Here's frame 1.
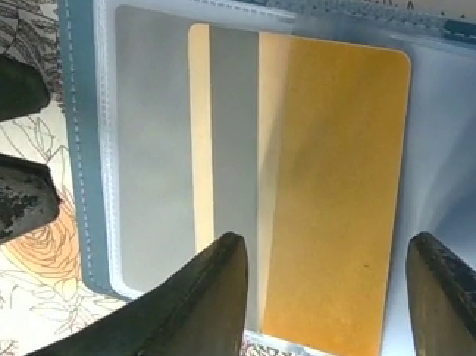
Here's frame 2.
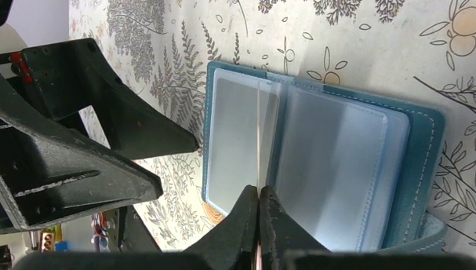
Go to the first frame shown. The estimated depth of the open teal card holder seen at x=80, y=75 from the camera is 18 centimeters.
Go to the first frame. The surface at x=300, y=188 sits 15 centimeters from the camera.
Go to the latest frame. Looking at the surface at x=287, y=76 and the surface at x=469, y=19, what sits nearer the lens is the surface at x=469, y=19.
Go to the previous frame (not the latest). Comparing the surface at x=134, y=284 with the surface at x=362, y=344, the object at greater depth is the surface at x=134, y=284.
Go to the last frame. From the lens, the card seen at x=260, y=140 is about 19 centimeters away.
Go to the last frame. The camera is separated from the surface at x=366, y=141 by 13 centimeters.
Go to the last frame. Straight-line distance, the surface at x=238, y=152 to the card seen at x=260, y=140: 2 centimeters.
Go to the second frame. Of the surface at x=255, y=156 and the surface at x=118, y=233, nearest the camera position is the surface at x=255, y=156.
